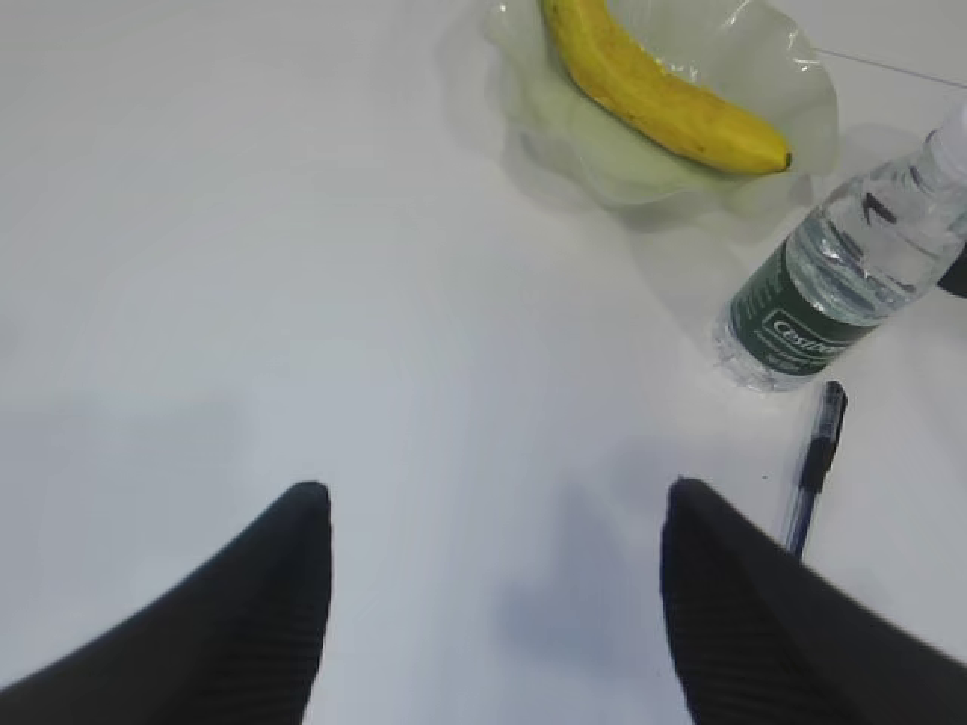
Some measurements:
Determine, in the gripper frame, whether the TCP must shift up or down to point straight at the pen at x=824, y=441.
In gripper coordinates, the vertical direction toward the pen at x=824, y=441 is down.
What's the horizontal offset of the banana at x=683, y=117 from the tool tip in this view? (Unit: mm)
The horizontal offset in the image from the tool tip to the banana at x=683, y=117 is 117 mm to the right.
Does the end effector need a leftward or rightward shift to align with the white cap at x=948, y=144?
The lateral correction needed for the white cap at x=948, y=144 is to the right.
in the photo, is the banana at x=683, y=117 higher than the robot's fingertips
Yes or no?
Yes.
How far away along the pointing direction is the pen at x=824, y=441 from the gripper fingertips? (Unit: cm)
The approach-axis offset between the TCP and the pen at x=824, y=441 is 24.7 cm.
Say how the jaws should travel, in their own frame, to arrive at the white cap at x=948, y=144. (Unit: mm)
The TCP reaches the white cap at x=948, y=144 after a tool-frame translation of 165 mm to the right, 41 mm up and 180 mm forward.
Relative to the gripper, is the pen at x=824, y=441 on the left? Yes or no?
no
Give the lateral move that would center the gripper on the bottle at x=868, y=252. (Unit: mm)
The side offset from the fingertips to the bottle at x=868, y=252 works out to 155 mm to the right.
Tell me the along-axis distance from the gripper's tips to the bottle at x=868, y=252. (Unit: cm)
To be level with the bottle at x=868, y=252, the gripper must still advance 20.3 cm.
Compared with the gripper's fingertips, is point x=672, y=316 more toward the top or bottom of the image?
Point x=672, y=316 is nearer the top of the image than the gripper's fingertips.
